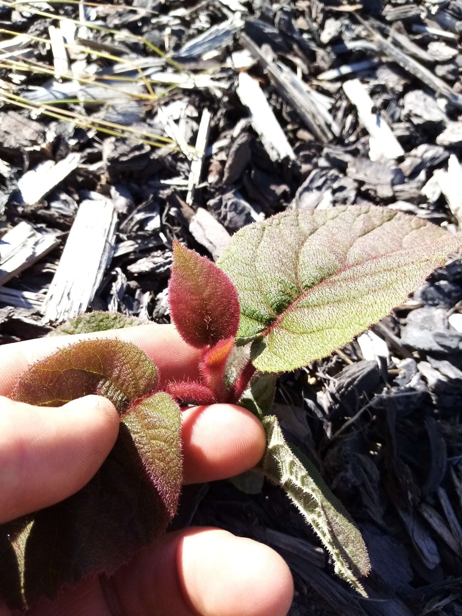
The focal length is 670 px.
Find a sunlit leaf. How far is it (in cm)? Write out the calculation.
Position in the image: (307, 486)
Endpoints: (248, 387), (363, 594)
Size in the image = √((363 - 248)² + (594 - 387)²) = 237 px
Real size ≈ 5.3 cm
Depth = focal length × real size / size in the image = 670 × 5.3 / 237 = 15.0 cm
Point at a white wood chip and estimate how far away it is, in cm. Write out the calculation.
Position in the image: (82, 260)
Endpoints: (58, 322), (106, 199)
Size in the image = √((106 - 58)² + (322 - 199)²) = 132 px
Real size ≈ 4.0 cm
Depth = focal length × real size / size in the image = 670 × 4.0 / 132 = 20.3 cm
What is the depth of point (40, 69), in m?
0.232
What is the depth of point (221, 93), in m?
0.237
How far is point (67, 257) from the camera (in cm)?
20.2
